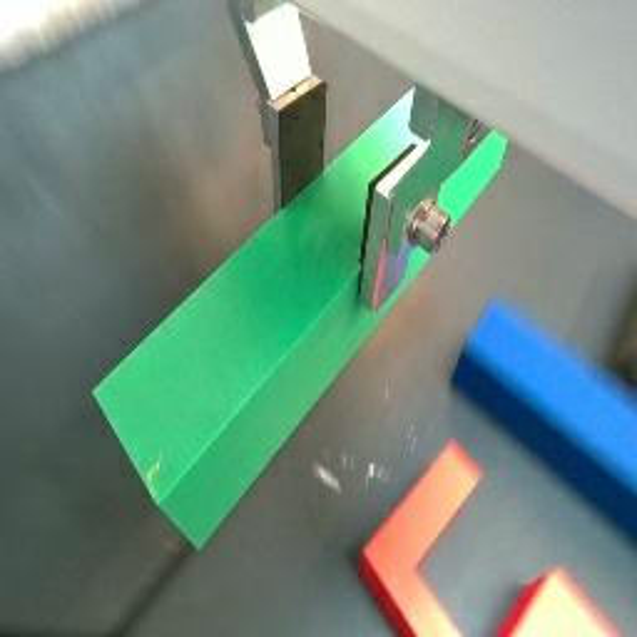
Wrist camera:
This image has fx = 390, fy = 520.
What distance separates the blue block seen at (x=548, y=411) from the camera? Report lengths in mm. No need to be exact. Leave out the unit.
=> 218
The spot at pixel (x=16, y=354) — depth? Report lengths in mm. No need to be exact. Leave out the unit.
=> 181
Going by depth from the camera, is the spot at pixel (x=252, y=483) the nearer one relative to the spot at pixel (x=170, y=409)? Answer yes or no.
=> no
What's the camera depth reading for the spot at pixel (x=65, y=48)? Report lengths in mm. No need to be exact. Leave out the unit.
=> 196
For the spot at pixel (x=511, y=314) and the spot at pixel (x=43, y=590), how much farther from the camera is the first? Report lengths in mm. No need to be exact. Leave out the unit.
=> 67
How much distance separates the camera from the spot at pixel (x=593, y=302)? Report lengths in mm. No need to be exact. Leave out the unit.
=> 300
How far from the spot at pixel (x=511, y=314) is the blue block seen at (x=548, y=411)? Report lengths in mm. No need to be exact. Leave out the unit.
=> 52
